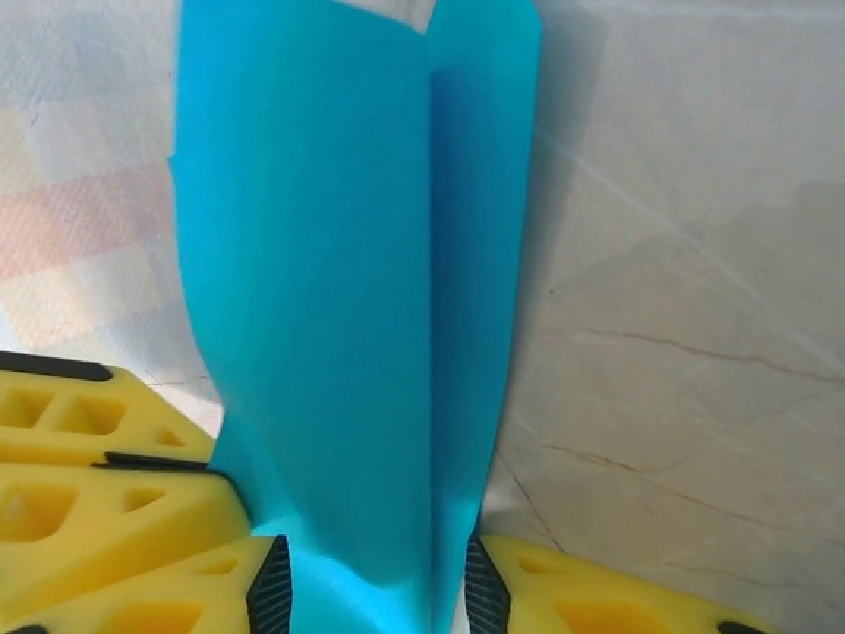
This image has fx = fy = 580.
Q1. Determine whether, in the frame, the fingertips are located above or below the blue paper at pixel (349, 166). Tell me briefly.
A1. The fingertips appear below the blue paper at pixel (349, 166) in the frame.

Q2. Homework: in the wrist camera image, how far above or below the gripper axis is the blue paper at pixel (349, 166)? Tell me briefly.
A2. Jog 2.5 inches up.

